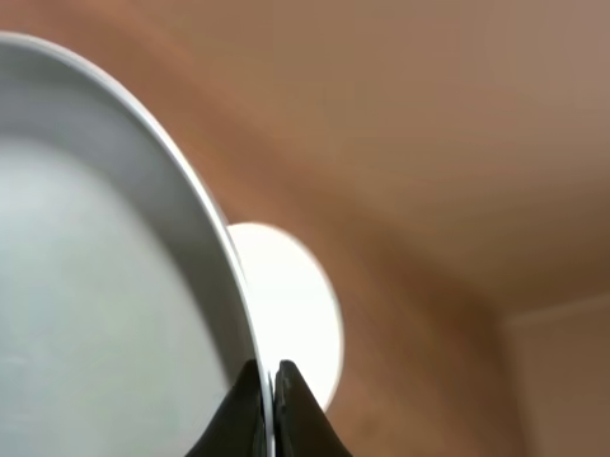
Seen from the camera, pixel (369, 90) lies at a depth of 43.6 centimetres.
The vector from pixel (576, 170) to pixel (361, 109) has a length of 25.2 centimetres.
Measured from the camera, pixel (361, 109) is 45.4 centimetres away.
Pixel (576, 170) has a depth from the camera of 48.5 centimetres.
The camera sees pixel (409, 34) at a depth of 38.9 centimetres.
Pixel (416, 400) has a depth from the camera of 48.8 centimetres.
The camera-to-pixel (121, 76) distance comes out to 36.9 centimetres.
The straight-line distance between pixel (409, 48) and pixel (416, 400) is 38.2 centimetres.
